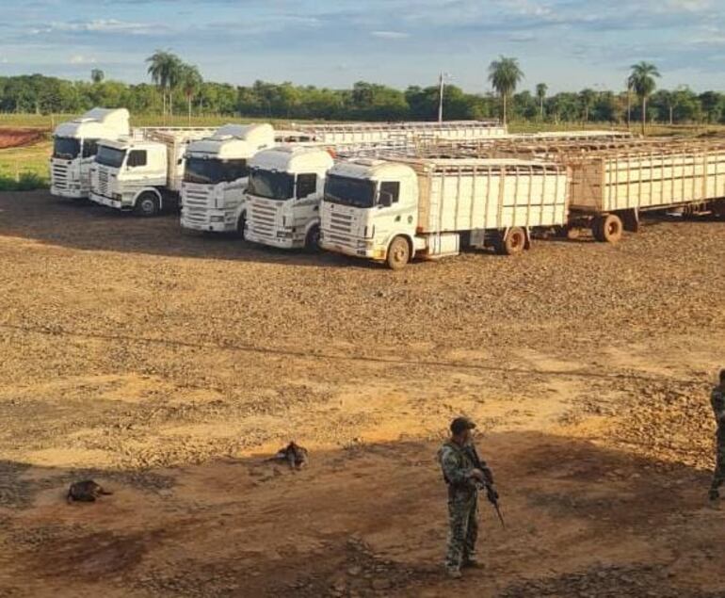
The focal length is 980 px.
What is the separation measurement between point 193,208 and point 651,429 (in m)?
17.8

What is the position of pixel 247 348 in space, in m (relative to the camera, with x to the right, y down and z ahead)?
(-1.88, 0.81, 15.93)

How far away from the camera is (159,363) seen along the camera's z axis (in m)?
15.0

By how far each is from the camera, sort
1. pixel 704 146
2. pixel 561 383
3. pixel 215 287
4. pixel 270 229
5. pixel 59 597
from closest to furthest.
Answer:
pixel 59 597, pixel 561 383, pixel 215 287, pixel 270 229, pixel 704 146

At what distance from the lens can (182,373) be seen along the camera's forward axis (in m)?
14.5

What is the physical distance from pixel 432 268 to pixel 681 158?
10.6 metres

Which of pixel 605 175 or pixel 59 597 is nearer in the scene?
pixel 59 597

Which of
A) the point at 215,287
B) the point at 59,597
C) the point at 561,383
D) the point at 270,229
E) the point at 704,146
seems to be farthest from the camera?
the point at 704,146

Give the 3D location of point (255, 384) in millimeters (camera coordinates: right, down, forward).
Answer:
(-1527, 1224, 13984)

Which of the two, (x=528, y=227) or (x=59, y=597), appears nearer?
(x=59, y=597)

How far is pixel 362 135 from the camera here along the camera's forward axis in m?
37.3

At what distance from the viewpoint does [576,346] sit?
16.2 m

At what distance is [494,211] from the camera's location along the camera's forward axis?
24.9 metres

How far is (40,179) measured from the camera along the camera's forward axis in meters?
41.9

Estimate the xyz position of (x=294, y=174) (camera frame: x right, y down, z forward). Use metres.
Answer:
(-1.71, -3.11, 24.50)

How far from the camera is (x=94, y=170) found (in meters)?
32.5

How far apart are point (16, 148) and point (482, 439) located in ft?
184

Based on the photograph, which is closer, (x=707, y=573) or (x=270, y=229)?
(x=707, y=573)

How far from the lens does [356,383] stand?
14.0 metres

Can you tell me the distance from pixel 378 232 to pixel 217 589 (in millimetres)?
15336

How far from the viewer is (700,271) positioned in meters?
23.1

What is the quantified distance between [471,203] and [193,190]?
8.01 metres

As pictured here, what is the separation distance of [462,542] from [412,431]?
3947mm
